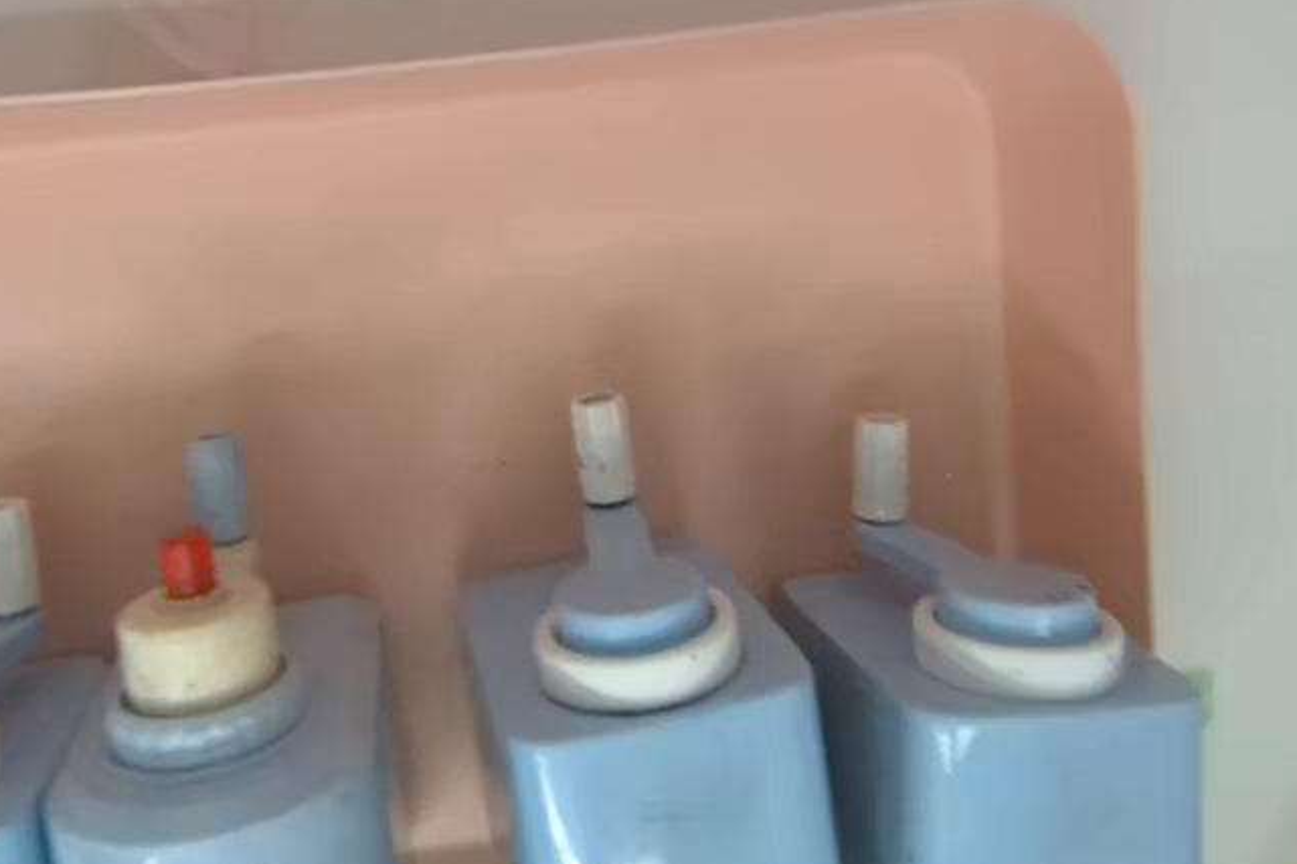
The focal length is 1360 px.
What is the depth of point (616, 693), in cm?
22.5
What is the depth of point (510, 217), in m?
0.29
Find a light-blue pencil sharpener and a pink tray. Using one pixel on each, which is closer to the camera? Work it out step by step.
Light-blue pencil sharpener: at (648, 690), depth ≈ 22.5 cm
Pink tray: at (782, 227), depth ≈ 29.5 cm
Depths: 22.5 < 29.5
Closer to the camera: light-blue pencil sharpener
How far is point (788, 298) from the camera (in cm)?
29.6
